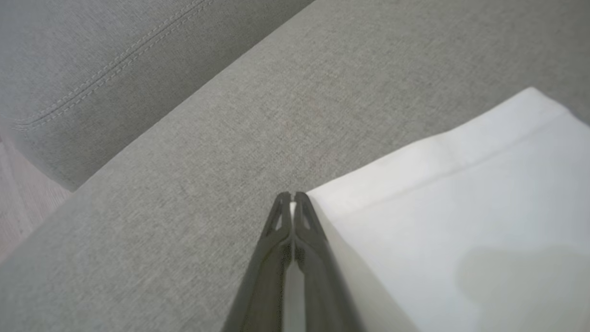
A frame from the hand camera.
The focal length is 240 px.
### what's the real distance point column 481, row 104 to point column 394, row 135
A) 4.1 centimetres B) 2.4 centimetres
A

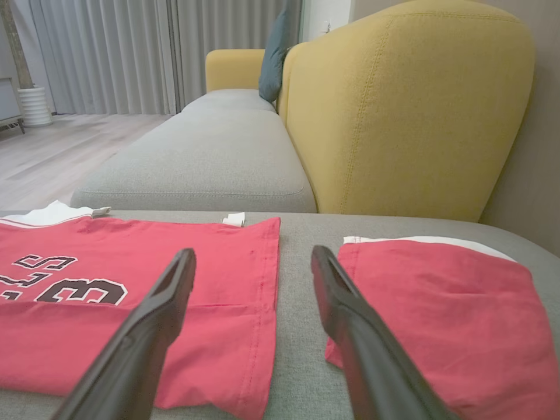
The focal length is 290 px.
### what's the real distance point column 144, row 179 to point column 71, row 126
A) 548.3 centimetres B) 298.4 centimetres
B

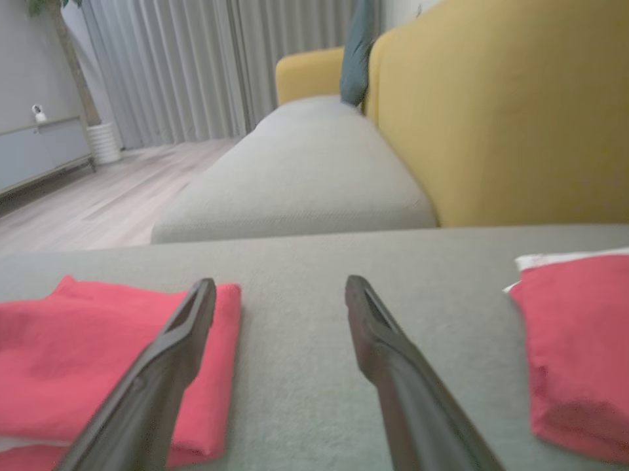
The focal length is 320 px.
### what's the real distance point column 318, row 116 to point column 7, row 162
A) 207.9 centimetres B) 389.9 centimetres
A

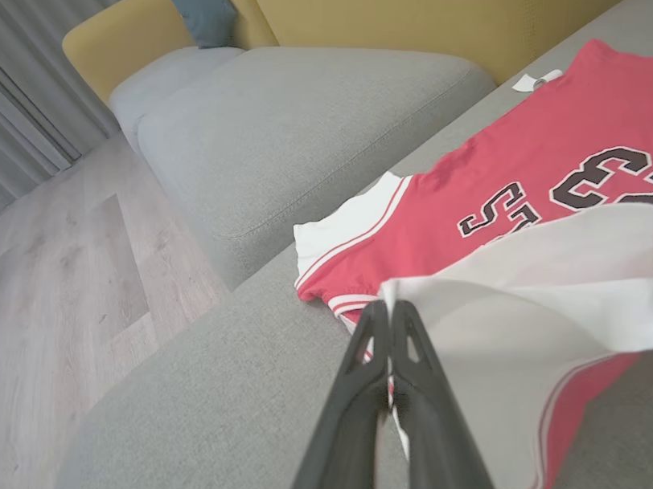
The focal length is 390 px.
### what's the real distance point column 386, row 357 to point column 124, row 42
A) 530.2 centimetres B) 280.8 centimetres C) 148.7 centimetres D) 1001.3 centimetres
B

